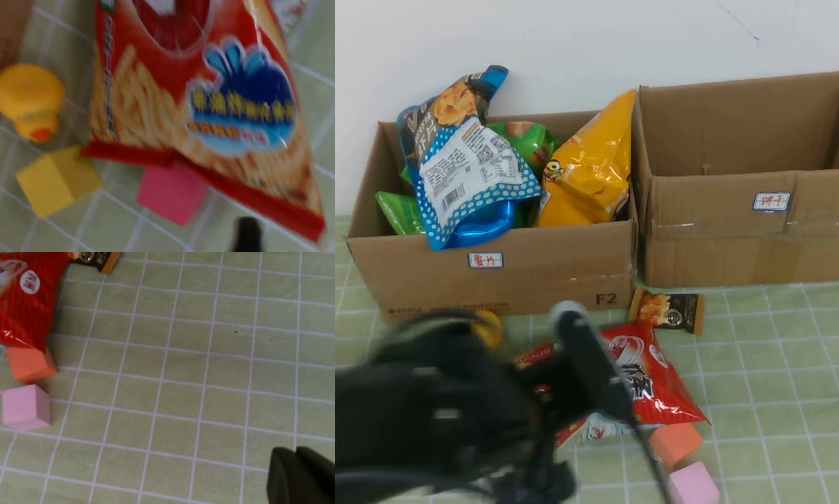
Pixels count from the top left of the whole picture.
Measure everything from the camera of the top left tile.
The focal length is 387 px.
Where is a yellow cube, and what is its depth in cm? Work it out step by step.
Pixel: (57, 180)
Edges: (46, 154), (71, 204)
Span in pixels = sqrt((71 - 46)^2 + (204 - 154)^2) = 56 px
Actual span: about 3.6 cm
Depth = focal length * actual span / span in pixels = 387 * 3.6 / 56 = 24.9 cm
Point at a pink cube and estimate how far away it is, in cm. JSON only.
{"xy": [169, 192], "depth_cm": 23.3}
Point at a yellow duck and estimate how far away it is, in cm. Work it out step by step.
Pixel: (29, 98)
Edges: (32, 63), (32, 141)
Span in pixels = 141 - 63 = 78 px
Actual span: about 5.3 cm
Depth = focal length * actual span / span in pixels = 387 * 5.3 / 78 = 26.3 cm
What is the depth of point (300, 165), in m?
0.17
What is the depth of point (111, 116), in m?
0.22
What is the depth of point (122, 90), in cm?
21.1
